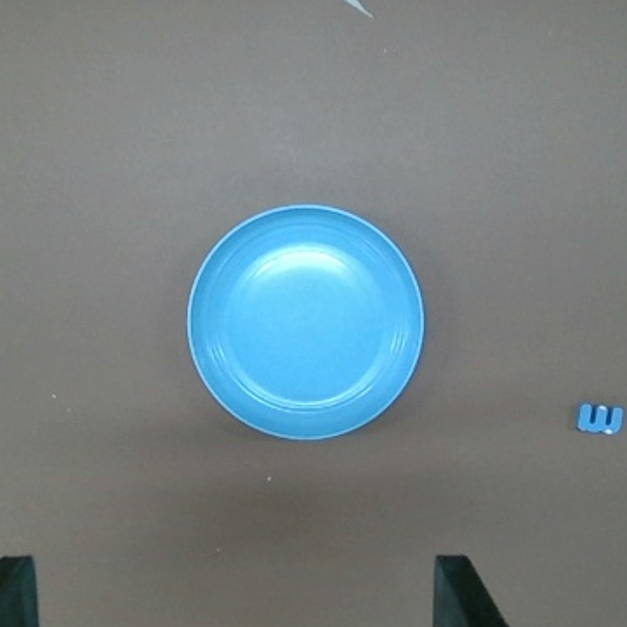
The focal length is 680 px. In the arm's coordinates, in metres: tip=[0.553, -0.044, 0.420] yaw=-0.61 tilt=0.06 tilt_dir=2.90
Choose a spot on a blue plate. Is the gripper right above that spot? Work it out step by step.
Blue plate: pixel (306, 316)
Spot straight below the gripper: (294, 335)
Offset right in the picture ≈ 0.010 m
Offset up in the picture ≈ 0.017 m
Picture right, in the arm's axes = (cos(yaw), sin(yaw)) = (cos(-0.61), sin(-0.61)) = (0.820, -0.573)
Picture up, in the arm's axes = (-sin(yaw), cos(yaw)) = (0.573, 0.820)
Move = offset right · picture right + offset up · picture up = 0.010 · (0.820, -0.573) + 0.017 · (0.573, 0.820) = (0.018, 0.008) m
New position = tip + move = (0.553, -0.044) + (0.018, 0.008) = (0.571, -0.036) m
Distance to move = √(0.018² + 0.008²) = 0.01970 m
Lined up (within 0.02 m)? 0.01970 < 0.02, so yes
